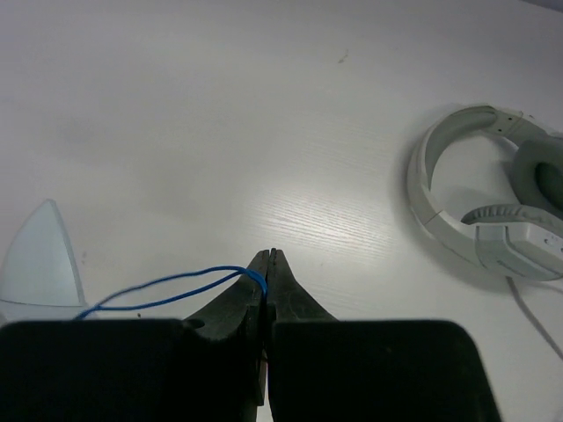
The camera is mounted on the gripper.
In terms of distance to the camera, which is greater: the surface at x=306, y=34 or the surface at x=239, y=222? The more distant is the surface at x=306, y=34.
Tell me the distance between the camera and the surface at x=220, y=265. Estimated at 0.368 metres.
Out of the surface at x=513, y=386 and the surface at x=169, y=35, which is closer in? The surface at x=513, y=386, I think.
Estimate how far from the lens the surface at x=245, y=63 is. The surface at x=245, y=63 sits about 0.433 metres away.
